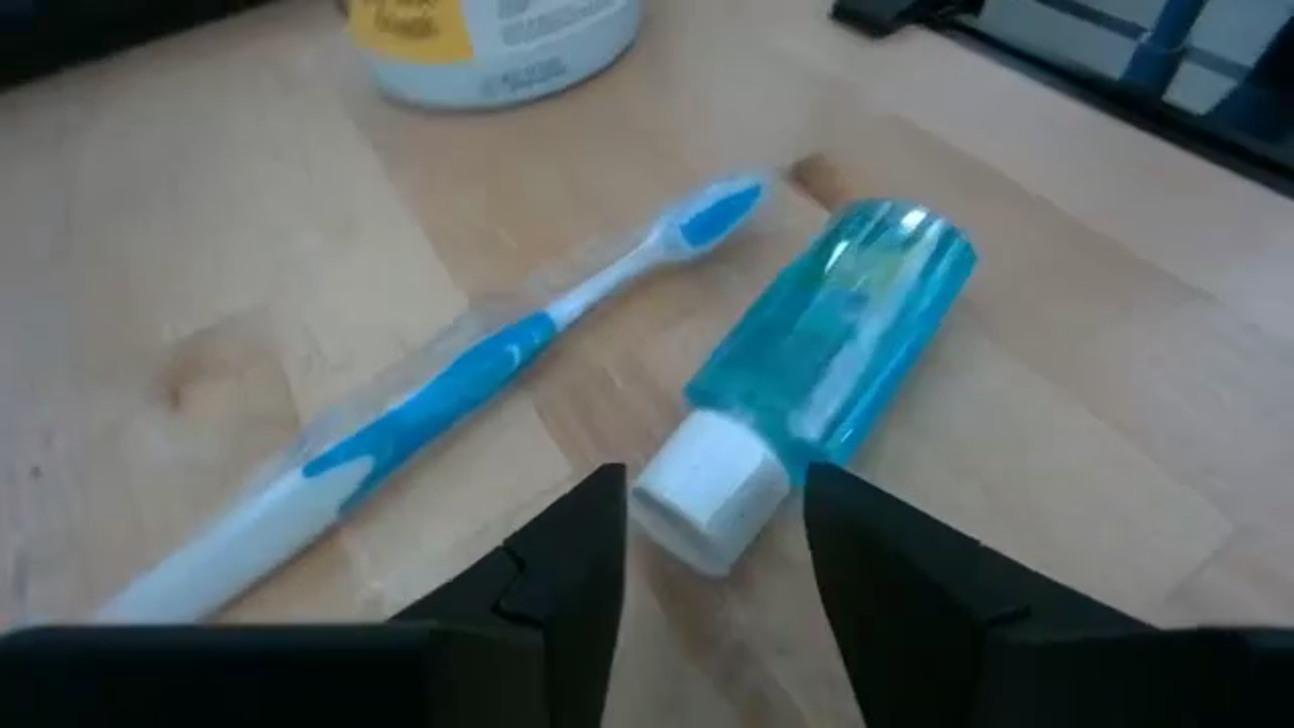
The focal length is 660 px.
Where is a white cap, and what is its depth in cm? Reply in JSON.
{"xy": [712, 486], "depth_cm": 10.8}
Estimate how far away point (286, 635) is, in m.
0.036
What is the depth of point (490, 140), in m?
0.213
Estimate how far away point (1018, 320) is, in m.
0.149
